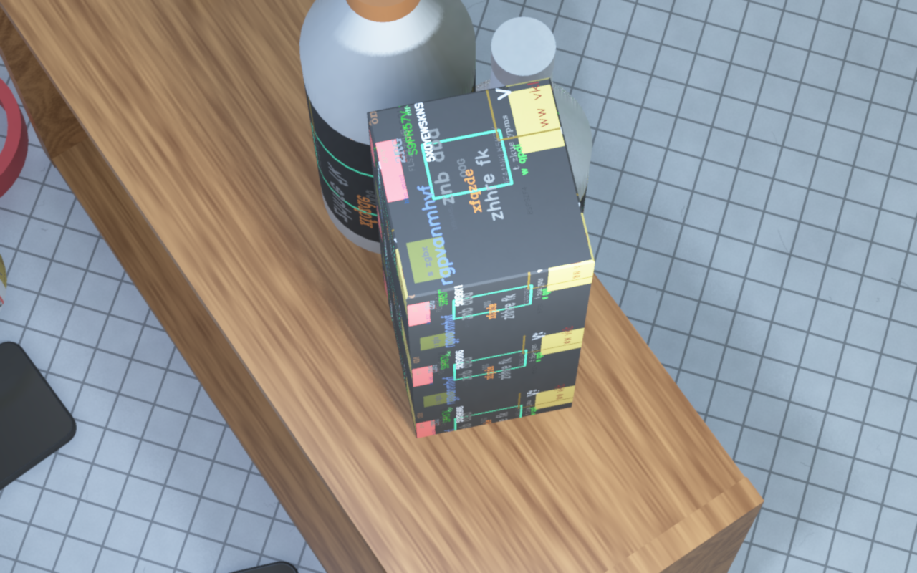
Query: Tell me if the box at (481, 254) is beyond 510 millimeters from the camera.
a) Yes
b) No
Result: a) Yes
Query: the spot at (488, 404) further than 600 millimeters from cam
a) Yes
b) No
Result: a) Yes
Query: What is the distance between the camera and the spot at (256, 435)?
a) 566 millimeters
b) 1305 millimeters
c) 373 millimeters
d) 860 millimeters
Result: b) 1305 millimeters
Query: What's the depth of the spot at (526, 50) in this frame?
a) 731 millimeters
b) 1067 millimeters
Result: b) 1067 millimeters
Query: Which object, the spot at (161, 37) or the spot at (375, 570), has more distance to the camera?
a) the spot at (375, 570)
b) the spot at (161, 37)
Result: a) the spot at (375, 570)
